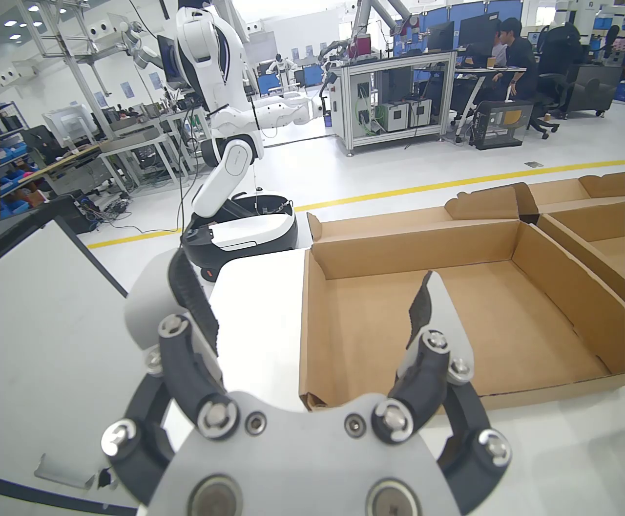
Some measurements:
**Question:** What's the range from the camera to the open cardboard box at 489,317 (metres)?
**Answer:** 0.28

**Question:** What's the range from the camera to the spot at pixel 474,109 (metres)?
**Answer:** 2.49

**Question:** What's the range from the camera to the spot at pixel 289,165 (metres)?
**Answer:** 2.92

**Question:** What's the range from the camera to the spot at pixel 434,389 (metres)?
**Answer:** 0.06

